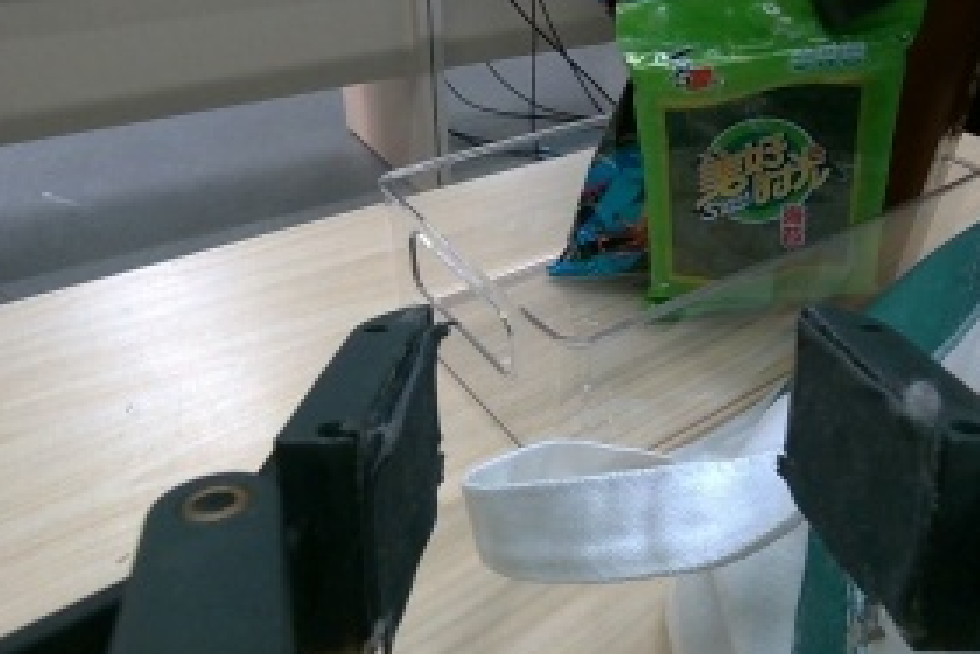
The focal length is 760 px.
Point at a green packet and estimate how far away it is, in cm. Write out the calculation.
Position in the image: (764, 92)
Endpoints: (642, 149), (892, 119)
Size in pixels = √((892 - 642)² + (149 - 119)²) = 252 px
Real size ≈ 10.5 cm
Distance = focal length × real size / size in pixels = 760 × 10.5 / 252 = 31.7 cm
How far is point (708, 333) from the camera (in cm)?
34.4
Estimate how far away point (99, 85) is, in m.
1.271
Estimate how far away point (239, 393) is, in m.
0.341
